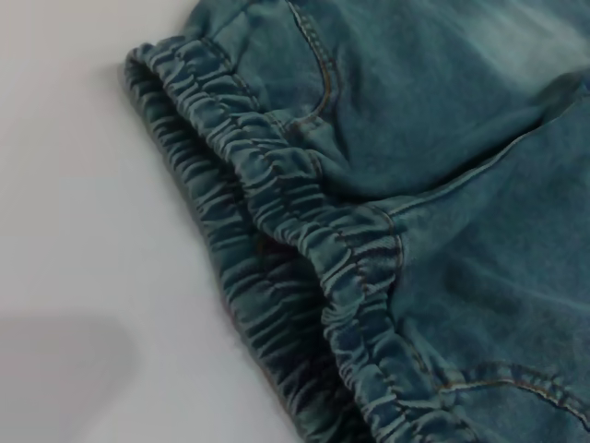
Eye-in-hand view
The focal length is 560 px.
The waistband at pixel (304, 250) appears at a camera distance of 0.223 meters.
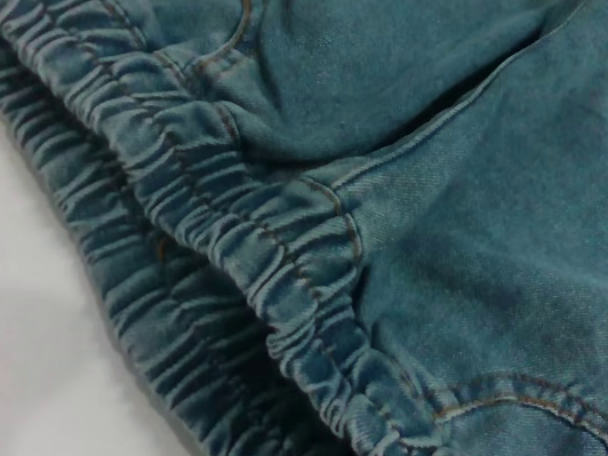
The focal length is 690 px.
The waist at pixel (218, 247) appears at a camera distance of 0.197 meters.
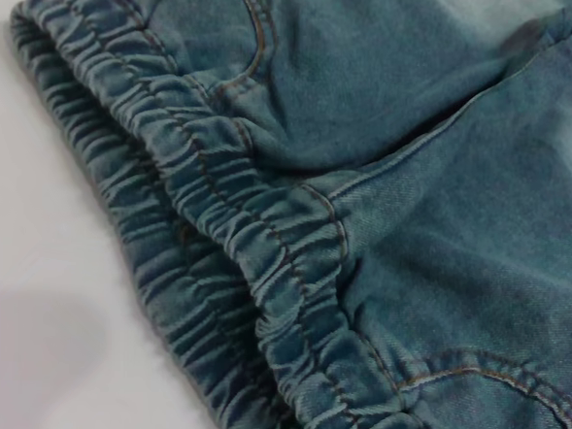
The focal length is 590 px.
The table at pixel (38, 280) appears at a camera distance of 0.192 meters.
